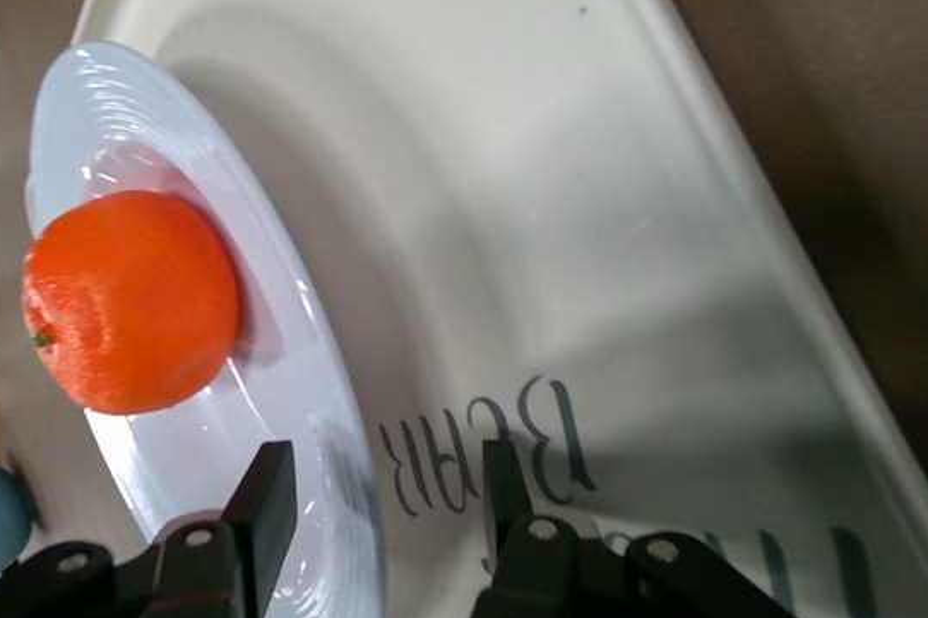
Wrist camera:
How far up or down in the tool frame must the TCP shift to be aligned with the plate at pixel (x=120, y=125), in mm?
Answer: 87 millimeters up
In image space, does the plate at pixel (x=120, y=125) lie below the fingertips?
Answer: No
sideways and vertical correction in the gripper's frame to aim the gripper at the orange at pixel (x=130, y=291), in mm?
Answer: 78 millimeters to the left, then 38 millimeters up
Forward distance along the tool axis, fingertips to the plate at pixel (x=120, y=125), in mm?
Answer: 54 millimeters
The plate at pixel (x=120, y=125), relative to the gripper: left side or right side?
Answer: Left
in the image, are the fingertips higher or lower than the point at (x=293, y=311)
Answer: Lower
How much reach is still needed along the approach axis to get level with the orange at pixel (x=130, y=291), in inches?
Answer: 1.5 inches
